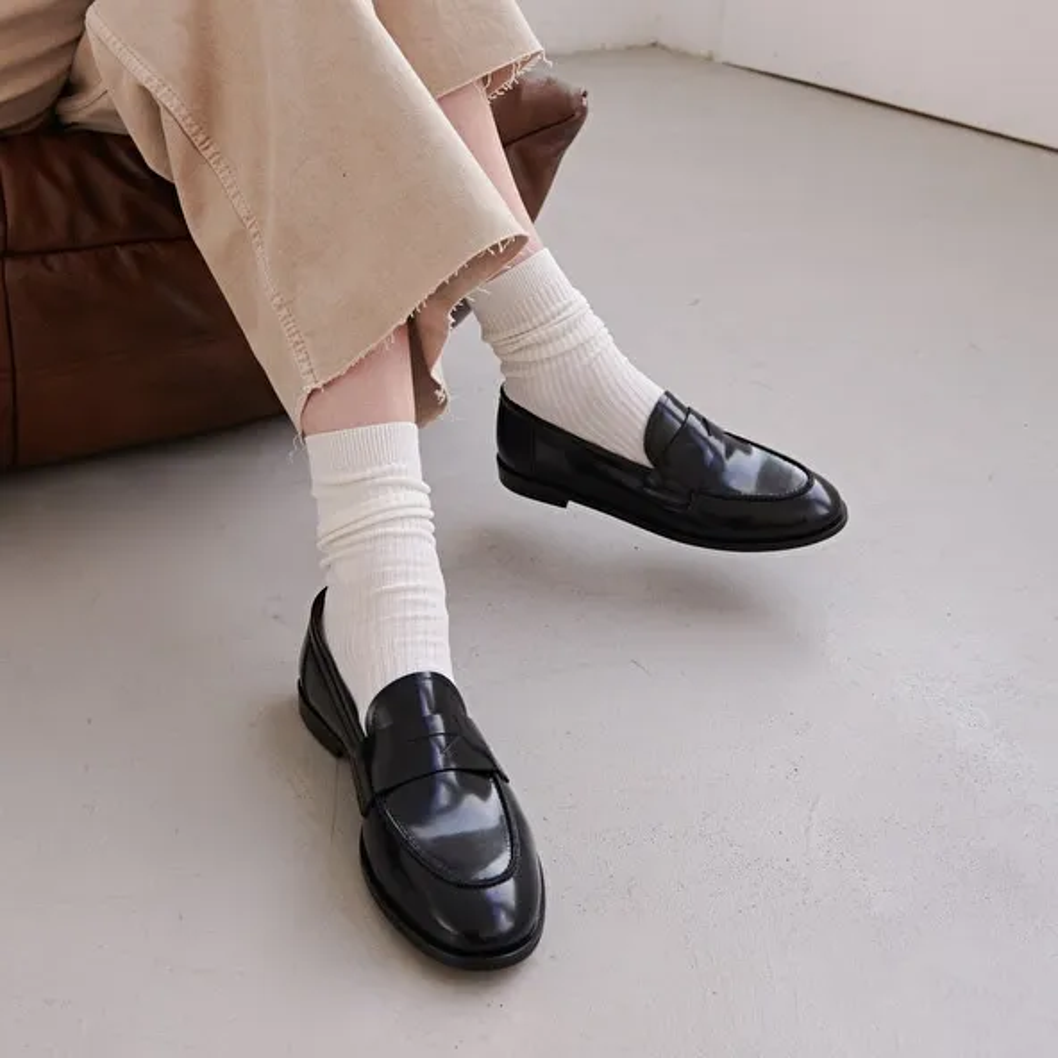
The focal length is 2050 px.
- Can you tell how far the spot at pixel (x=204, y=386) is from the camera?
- around 1.68 m
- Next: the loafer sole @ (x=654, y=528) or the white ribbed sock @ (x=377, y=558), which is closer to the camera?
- the white ribbed sock
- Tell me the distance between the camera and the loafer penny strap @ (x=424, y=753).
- around 1.26 m
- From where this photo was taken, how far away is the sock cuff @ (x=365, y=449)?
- around 1.32 m
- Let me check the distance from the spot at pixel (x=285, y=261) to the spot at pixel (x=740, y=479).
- around 0.41 m
